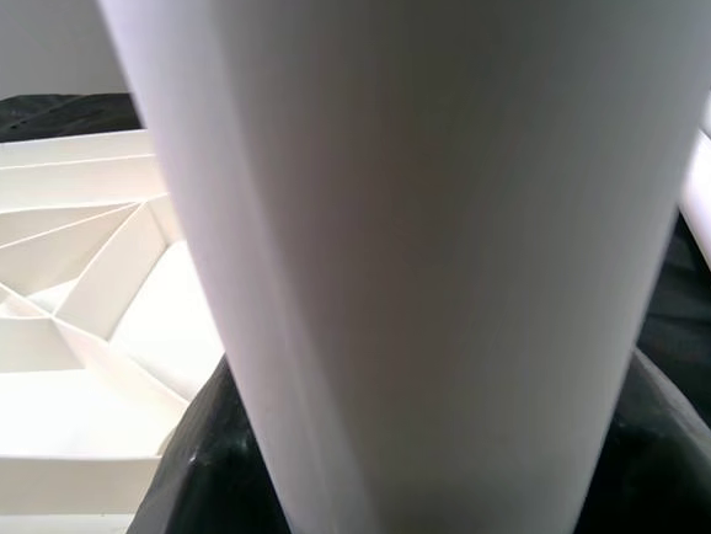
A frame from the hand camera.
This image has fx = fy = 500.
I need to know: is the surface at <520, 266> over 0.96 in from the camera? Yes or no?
yes
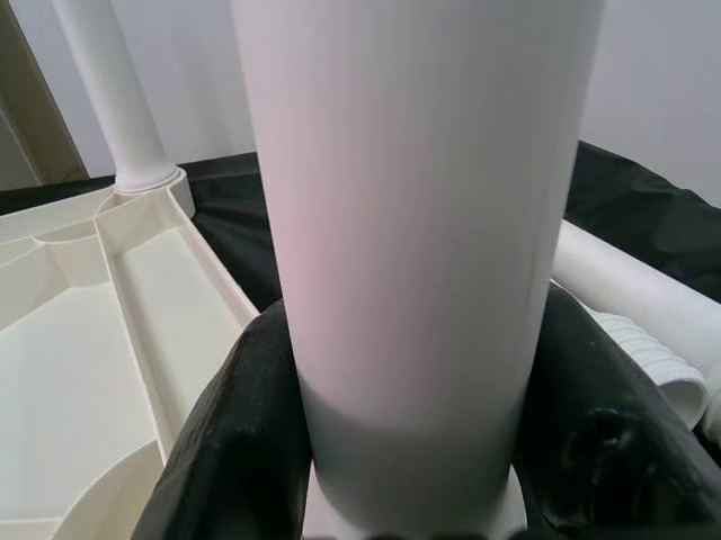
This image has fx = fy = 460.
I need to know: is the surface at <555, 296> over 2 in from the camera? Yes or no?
yes
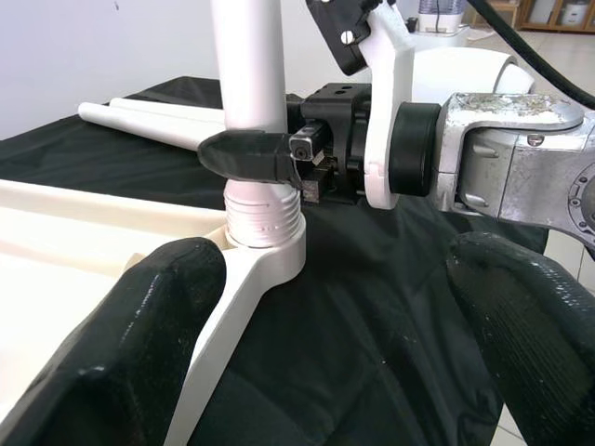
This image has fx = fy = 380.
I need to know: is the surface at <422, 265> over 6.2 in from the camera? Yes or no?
yes
